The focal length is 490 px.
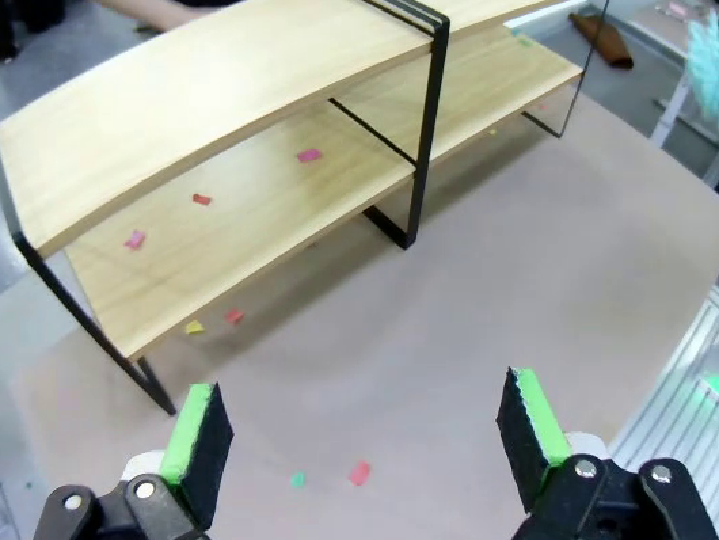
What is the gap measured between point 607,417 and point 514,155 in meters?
0.482

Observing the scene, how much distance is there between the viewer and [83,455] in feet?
1.743

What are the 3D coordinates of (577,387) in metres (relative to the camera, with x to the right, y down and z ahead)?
(0.290, 0.157, 0.600)

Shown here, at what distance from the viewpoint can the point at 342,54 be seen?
41.1cm

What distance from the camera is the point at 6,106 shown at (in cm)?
217.2

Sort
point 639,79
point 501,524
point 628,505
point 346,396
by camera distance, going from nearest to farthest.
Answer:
1. point 628,505
2. point 501,524
3. point 346,396
4. point 639,79

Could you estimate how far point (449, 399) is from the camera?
0.592 meters

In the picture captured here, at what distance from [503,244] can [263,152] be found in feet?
1.242

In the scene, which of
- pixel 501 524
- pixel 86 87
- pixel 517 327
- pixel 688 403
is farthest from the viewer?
pixel 688 403

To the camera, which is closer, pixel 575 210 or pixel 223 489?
pixel 223 489

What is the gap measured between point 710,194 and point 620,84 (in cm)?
207.3

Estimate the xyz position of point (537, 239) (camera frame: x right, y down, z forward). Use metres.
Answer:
(0.278, -0.047, 0.732)

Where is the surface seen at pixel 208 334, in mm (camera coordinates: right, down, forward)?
(-202, 86, 635)

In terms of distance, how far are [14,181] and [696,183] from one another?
1.089 metres

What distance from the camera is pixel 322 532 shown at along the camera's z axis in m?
0.499

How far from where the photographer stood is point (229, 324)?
643 millimetres

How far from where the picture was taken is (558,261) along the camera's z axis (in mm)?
710

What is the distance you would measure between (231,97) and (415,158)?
0.283 m

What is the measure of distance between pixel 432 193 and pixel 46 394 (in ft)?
2.161

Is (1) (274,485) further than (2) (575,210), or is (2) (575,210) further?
(2) (575,210)

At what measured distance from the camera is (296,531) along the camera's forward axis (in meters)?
0.499

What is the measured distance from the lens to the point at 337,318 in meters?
0.653

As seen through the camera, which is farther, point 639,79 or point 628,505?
point 639,79
